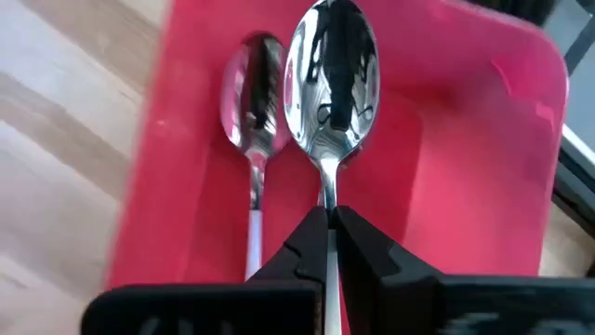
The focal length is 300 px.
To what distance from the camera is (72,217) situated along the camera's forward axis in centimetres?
13.5

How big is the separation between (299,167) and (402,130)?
0.062 metres

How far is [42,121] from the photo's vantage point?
13.4cm

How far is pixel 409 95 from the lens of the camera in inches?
6.62

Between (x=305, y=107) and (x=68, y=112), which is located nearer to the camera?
(x=305, y=107)

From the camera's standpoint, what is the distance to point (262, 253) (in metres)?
0.149

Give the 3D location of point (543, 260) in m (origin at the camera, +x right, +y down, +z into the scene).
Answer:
(0.148, 0.057, 0.184)

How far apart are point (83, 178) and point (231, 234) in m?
0.072

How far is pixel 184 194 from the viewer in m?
0.144

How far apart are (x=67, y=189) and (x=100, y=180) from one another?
1.4 cm

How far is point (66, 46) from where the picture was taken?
13.6 cm

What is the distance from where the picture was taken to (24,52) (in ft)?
0.437

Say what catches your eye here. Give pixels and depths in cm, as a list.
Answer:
- pink bin [465, 140]: 16.9 cm
- spoon [332, 79]: 10.5 cm

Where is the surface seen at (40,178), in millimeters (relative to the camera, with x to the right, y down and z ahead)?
(-117, 5, 133)

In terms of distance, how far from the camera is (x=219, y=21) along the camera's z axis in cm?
14.9

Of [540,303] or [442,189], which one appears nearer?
[540,303]

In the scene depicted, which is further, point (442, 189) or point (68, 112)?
point (442, 189)

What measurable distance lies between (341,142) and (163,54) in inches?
3.96
